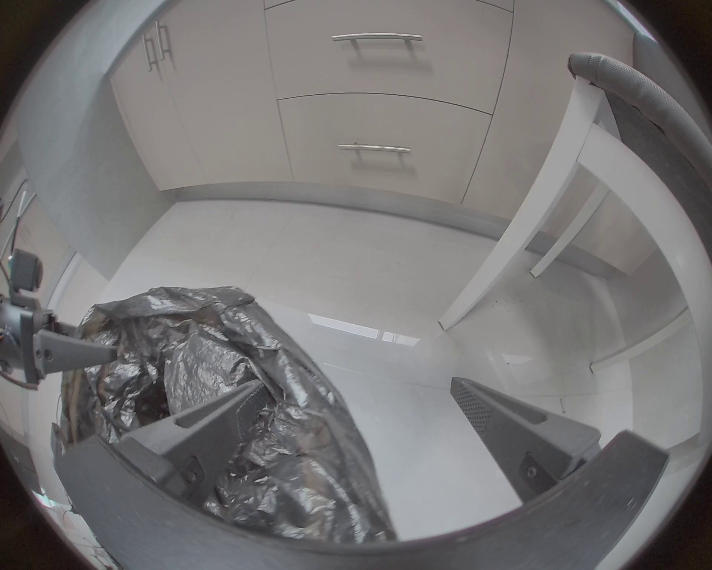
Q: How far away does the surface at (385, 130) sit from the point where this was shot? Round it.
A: Approximately 33 cm
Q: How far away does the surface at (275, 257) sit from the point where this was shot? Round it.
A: Approximately 48 cm
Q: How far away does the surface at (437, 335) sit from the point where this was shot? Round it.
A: Approximately 36 cm
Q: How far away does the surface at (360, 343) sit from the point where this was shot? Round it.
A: Approximately 36 cm
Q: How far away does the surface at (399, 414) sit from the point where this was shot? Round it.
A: Approximately 29 cm
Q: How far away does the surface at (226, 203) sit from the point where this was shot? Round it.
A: Approximately 65 cm
